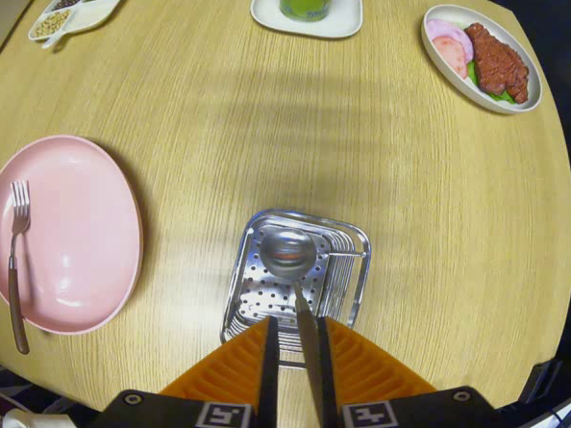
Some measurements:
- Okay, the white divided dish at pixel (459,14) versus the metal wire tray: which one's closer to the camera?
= metal wire tray
